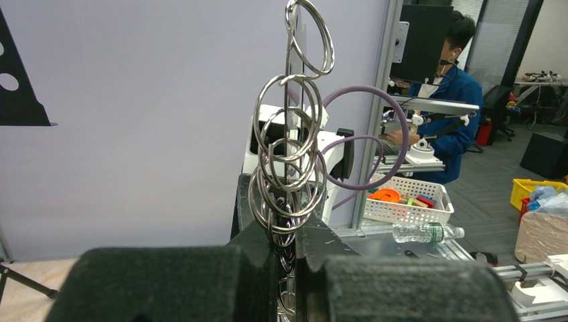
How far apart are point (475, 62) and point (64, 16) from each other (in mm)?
4952

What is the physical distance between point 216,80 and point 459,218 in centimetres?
244.2

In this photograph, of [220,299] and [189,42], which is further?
[189,42]

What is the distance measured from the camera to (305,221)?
103 millimetres

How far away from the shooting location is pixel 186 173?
0.801 meters

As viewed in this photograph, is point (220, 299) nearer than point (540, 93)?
Yes

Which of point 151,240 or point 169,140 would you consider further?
point 151,240

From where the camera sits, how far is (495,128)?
4016mm

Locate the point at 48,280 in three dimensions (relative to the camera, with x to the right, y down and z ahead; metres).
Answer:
(-0.588, 0.292, 0.701)

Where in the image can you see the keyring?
[293, 100]

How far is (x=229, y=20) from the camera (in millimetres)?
671

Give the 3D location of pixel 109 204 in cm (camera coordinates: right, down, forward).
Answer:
(-49.6, 11.9, 79.5)

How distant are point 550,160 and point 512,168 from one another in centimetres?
38.3

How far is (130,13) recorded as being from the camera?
630mm

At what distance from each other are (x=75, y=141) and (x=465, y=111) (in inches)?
44.54

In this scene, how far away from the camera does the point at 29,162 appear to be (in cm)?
71.3

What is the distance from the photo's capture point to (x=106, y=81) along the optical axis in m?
0.675

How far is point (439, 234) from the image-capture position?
879 millimetres
